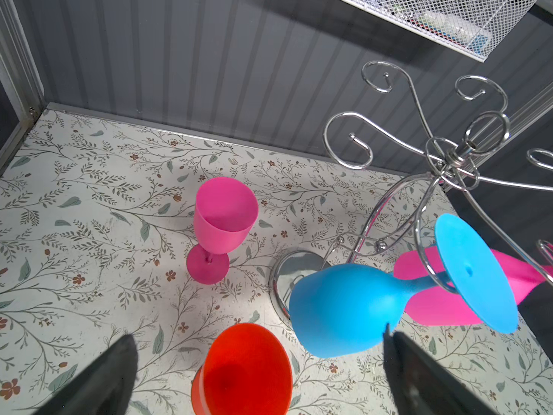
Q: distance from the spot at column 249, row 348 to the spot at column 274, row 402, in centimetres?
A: Roughly 5.5 centimetres
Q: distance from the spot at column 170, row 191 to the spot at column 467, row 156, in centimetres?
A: Roughly 45.8 centimetres
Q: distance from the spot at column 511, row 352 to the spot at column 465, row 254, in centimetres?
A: Roughly 60.6 centimetres
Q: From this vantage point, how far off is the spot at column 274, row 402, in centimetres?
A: Roughly 24.1 centimetres
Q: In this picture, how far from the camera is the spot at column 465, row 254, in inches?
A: Roughly 7.2 inches
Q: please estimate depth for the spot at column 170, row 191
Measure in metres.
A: Roughly 0.492 metres
